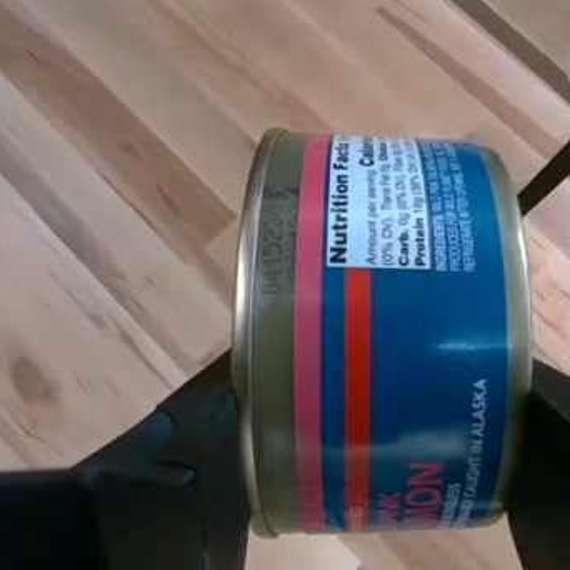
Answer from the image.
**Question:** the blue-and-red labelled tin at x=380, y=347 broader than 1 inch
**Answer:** Yep

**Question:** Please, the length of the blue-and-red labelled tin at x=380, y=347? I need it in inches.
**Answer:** 2.7 inches

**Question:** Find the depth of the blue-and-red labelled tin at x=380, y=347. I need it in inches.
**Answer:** 3.2 inches

